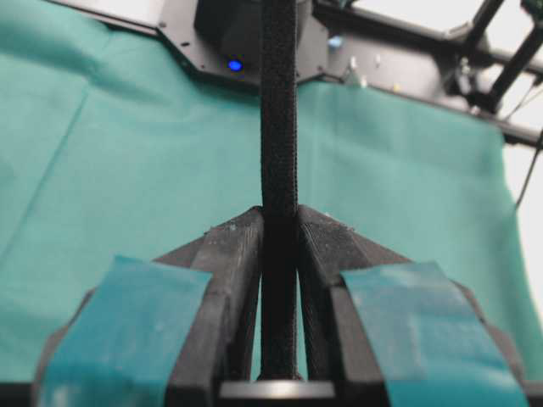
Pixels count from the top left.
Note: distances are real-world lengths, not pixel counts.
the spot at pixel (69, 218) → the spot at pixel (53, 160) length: 64 millimetres
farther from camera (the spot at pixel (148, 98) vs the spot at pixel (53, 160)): the spot at pixel (148, 98)
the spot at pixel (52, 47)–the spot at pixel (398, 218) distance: 389 millimetres
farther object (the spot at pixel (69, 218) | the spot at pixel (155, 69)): the spot at pixel (155, 69)
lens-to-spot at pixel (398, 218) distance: 531 millimetres
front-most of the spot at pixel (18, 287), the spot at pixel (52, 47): the spot at pixel (18, 287)
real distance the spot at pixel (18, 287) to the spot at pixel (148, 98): 236 millimetres
